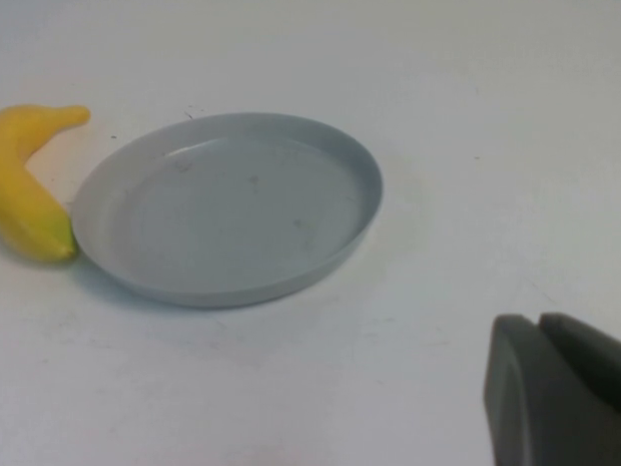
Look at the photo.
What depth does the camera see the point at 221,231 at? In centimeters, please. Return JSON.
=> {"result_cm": 37.9}
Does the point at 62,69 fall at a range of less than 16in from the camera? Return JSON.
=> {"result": false}
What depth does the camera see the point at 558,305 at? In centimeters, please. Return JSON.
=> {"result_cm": 32.9}
